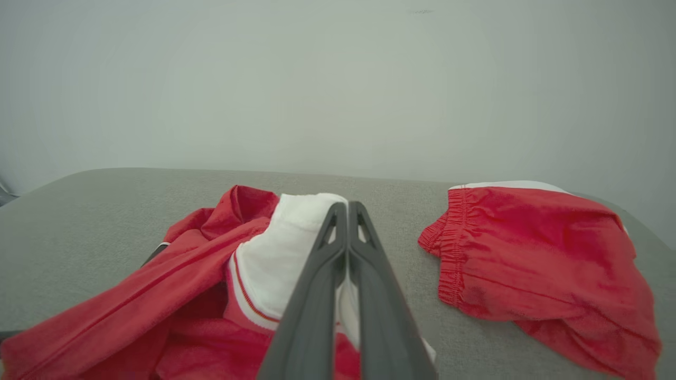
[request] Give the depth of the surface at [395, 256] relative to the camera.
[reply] 27.1 centimeters
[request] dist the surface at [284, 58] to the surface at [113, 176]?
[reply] 37.8 centimeters
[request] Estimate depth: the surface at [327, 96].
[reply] 49.1 centimeters
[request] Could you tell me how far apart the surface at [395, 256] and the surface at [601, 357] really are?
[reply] 16.5 centimeters
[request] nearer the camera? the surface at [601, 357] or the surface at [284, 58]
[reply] the surface at [601, 357]
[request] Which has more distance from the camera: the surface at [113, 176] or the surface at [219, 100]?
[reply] the surface at [219, 100]
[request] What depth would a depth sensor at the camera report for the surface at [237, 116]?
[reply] 54.2 centimeters
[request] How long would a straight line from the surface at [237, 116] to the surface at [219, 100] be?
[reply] 4.6 centimeters
